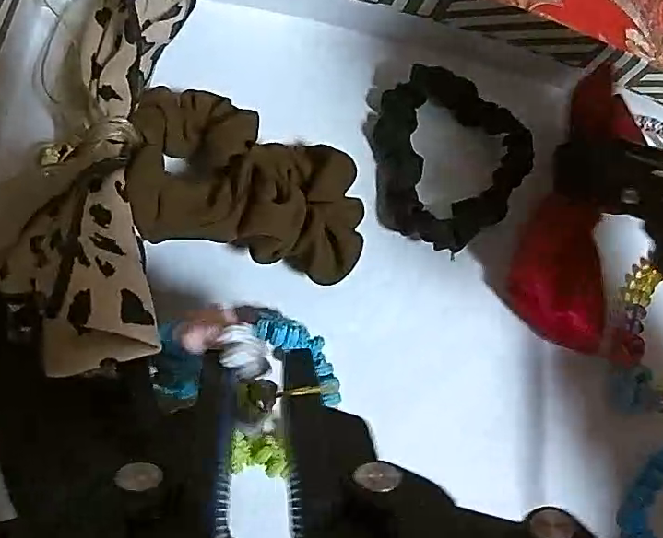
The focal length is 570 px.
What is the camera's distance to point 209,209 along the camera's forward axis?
5.63 inches

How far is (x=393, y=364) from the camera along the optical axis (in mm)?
177

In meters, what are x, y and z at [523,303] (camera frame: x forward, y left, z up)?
(0.189, -0.067, -0.013)

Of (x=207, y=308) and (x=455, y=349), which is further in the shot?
(x=455, y=349)

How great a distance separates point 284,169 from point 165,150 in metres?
0.04

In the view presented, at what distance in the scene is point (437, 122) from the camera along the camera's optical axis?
202 mm

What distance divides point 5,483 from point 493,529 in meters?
0.11

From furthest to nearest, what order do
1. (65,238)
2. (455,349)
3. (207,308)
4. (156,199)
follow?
1. (455,349)
2. (207,308)
3. (156,199)
4. (65,238)

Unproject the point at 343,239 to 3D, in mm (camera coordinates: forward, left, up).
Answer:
(166, -4, 9)

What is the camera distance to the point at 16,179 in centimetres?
14.6

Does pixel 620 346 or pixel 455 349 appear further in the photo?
pixel 620 346

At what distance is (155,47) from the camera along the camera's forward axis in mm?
150

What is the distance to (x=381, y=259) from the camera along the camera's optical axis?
184 millimetres

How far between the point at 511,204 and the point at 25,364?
171mm

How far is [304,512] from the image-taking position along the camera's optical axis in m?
0.08

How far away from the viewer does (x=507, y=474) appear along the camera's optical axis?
181 millimetres

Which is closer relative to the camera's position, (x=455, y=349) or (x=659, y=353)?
(x=455, y=349)

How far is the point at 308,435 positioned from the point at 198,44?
5.61 inches

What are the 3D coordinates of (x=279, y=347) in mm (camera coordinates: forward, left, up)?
(157, 14, -22)

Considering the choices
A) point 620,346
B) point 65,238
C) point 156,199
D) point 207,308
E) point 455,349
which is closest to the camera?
point 65,238

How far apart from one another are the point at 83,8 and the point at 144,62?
45 millimetres

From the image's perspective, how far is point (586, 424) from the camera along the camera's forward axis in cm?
19.6

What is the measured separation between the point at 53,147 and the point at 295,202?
7.4cm
